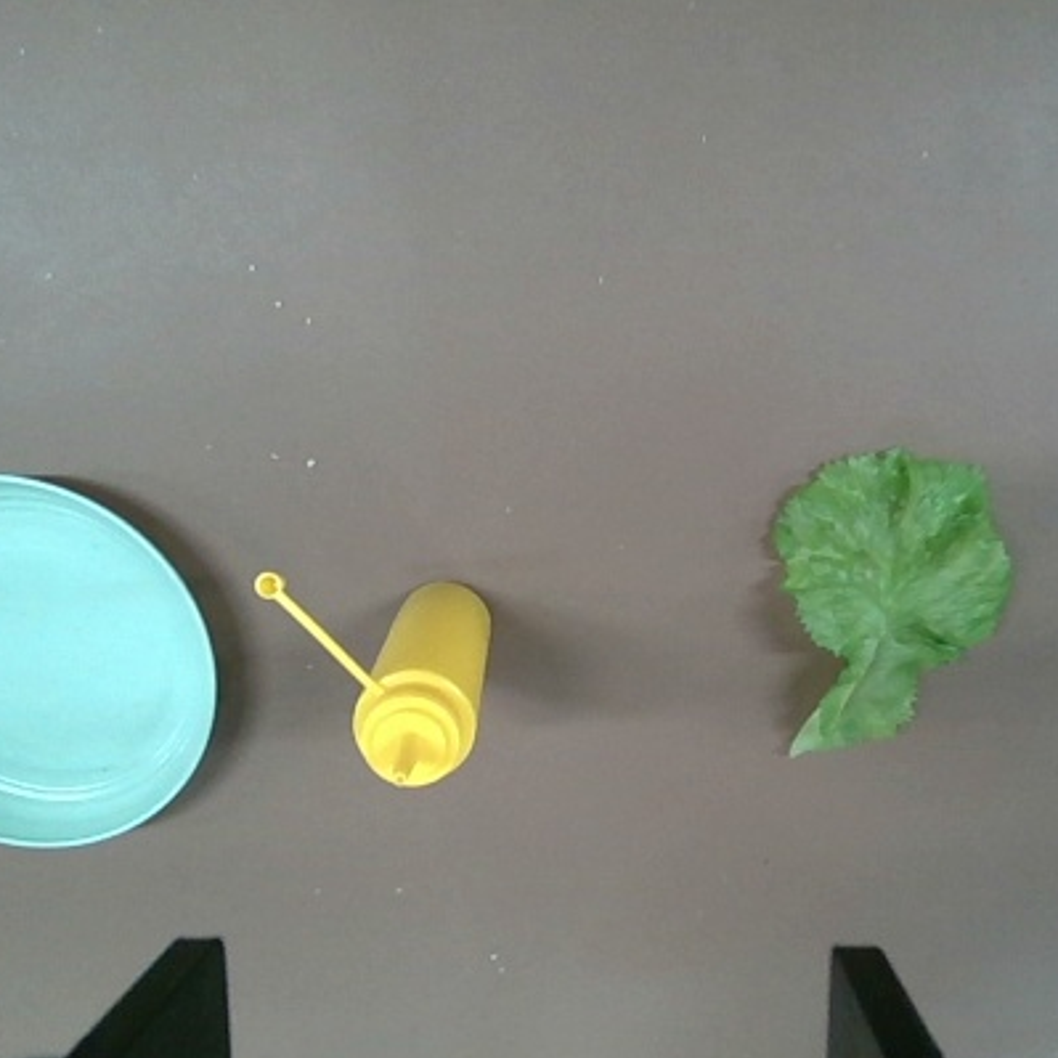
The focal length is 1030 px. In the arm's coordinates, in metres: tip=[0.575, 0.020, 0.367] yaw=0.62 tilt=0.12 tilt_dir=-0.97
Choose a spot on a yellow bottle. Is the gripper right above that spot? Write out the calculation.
Yellow bottle: at (420, 709)
Where the gripper would land: (577, 539)
Offset right in the image: about -0.058 m
Offset up in the image: about -0.036 m
Image right, in the arm's axes = (cos(yaw), sin(yaw)) = (cos(0.62), sin(0.62)) = (0.814, 0.581)
Image up, in the arm's axes = (-sin(yaw), cos(yaw)) = (-0.581, 0.814)
Move = offset right * image right + offset up * image up = -0.058 * (0.814, 0.581) + (-0.036) * (-0.581, 0.814) = (-0.026, -0.063) m
New position = tip + move = (0.575, 0.020) + (-0.026, -0.063) = (0.549, -0.043) m
Distance to move = sqrt((-0.026)^2 + (-0.063)^2) = 0.068 m
Lined up (within 0.02 m)? 0.068 >= 0.02, so no
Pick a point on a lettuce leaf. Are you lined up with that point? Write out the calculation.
Lettuce leaf: at (897, 566)
Where the gripper would land: (577, 539)
Offset right in the image: about 0.160 m
Offset up in the image: about -0.013 m
Image right, in the arm's axes = (cos(yaw), sin(yaw)) = (cos(0.62), sin(0.62)) = (0.814, 0.581)
Image up, in the arm's axes = (-sin(yaw), cos(yaw)) = (-0.581, 0.814)
Move = offset right * image right + offset up * image up = 0.160 * (0.814, 0.581) + (-0.013) * (-0.581, 0.814) = (0.138, 0.082) m
New position = tip + move = (0.575, 0.020) + (0.138, 0.082) = (0.713, 0.102) m
Distance to move = sqrt(0.138^2 + 0.082^2) = 0.161 m
Lined up (within 0.02 m)? 0.161 >= 0.02, so no
